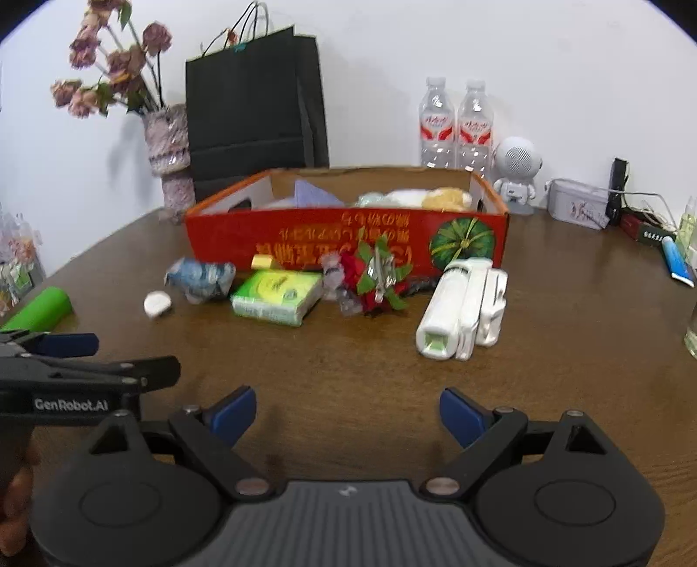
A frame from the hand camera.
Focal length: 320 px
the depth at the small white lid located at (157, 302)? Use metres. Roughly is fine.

0.27m

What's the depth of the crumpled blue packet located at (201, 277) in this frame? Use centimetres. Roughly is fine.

28cm

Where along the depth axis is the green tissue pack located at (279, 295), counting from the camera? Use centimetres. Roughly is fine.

25cm

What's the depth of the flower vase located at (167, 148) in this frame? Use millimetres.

512mm

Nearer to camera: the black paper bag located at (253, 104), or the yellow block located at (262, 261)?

the yellow block

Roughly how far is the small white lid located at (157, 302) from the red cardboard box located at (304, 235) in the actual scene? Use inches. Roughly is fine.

6in

